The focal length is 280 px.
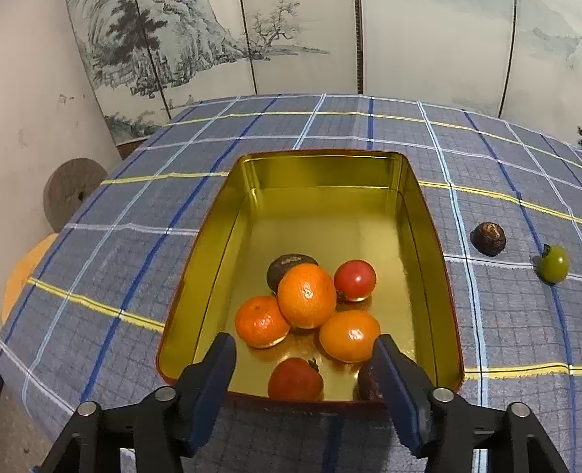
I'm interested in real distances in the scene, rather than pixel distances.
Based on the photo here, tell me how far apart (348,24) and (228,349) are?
95.0 centimetres

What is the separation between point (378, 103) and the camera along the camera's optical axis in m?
0.51

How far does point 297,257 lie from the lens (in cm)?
22.0

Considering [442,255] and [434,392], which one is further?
[442,255]

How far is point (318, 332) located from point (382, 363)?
0.11m

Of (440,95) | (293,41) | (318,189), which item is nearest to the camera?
(318,189)

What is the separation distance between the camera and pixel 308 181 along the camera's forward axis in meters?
0.31

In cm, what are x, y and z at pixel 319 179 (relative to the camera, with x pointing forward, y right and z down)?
(30.7, 3.1, -6.3)

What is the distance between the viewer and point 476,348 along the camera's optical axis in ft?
0.54

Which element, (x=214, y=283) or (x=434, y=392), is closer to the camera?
(x=434, y=392)

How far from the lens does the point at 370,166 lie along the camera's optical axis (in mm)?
285

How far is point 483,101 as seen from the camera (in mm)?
707

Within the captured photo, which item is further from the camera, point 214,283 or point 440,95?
point 440,95

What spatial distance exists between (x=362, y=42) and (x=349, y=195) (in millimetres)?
718

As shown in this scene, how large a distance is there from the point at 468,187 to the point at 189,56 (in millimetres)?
1258

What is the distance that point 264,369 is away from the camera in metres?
0.18

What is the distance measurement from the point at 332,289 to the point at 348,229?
4.05 inches

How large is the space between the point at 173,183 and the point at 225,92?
97.2 cm

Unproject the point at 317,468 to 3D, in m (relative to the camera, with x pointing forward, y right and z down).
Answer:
(0.128, 0.015, 0.140)

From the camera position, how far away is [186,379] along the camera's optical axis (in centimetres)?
7.7

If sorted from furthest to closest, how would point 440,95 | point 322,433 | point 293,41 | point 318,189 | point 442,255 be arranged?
point 293,41
point 440,95
point 318,189
point 442,255
point 322,433

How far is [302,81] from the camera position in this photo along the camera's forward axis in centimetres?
94.6

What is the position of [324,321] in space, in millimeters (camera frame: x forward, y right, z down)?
(172, 21, 54)
